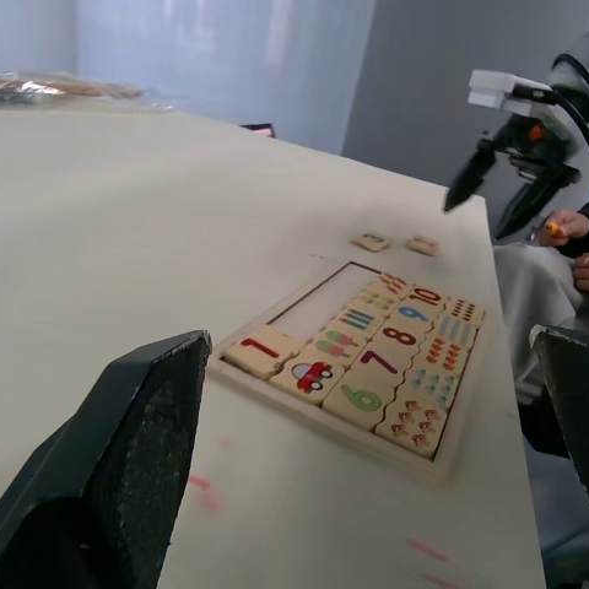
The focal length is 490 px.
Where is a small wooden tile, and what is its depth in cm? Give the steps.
Position in the image: (358, 399)
Opposite edges: (333, 387), (382, 410)
Size in pixels = √((382 - 333)² + (410 - 387)²) = 54 px
Physical size ≈ 2.7 cm
Depth = focal length × physical size / size in pixels = 490 × 2.7 / 54 = 24.5 cm
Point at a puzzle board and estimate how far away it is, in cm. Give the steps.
Position in the image: (369, 355)
Opposite edges: (270, 309), (470, 399)
Size in pixels = √((470 - 270)² + (399 - 309)²) = 219 px
Physical size ≈ 12.9 cm
Depth = focal length × physical size / size in pixels = 490 × 12.9 / 219 = 28.9 cm
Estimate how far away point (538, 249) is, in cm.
90.1
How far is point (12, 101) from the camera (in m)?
0.60
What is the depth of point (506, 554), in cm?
18.4
